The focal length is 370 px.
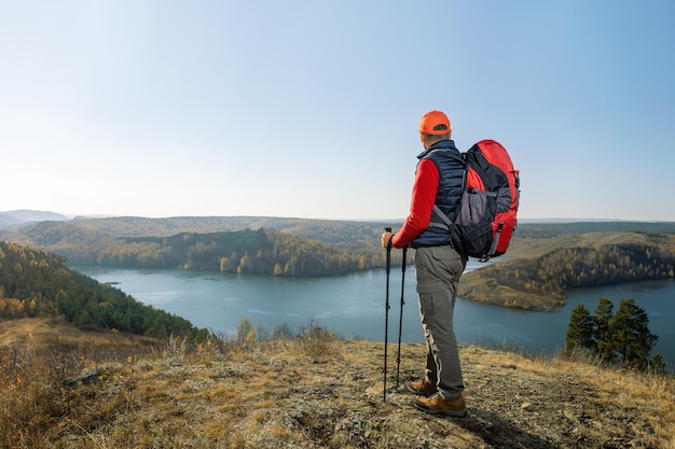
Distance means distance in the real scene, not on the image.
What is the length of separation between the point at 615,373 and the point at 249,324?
52.1 m

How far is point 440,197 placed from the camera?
350 centimetres

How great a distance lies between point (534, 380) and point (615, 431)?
58.6 inches

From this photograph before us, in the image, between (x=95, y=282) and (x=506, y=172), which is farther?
(x=95, y=282)

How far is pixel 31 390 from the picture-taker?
155 inches

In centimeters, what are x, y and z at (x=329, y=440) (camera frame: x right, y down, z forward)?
(-7, 191, 326)

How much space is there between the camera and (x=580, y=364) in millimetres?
6738

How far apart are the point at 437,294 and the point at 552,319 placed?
247 ft

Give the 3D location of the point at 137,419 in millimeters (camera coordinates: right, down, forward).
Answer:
(-1961, 1914, 3615)

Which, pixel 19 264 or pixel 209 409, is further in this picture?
pixel 19 264

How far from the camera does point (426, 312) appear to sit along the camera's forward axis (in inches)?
142

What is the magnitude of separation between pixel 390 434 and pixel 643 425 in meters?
2.79

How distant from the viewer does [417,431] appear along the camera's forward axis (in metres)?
3.35

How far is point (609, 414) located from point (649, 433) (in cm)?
41

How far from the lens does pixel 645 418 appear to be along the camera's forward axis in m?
4.03

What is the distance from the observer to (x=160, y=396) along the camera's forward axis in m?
4.21

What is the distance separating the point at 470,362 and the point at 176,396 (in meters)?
4.74

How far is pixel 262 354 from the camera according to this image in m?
6.18

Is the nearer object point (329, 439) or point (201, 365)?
point (329, 439)

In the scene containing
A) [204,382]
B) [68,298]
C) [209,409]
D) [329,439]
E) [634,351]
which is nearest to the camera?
[329,439]

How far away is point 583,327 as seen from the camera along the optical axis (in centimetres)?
2794

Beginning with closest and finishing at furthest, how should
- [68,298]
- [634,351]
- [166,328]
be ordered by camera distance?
[634,351] → [166,328] → [68,298]

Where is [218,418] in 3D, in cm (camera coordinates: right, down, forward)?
(-118, 192, 365)
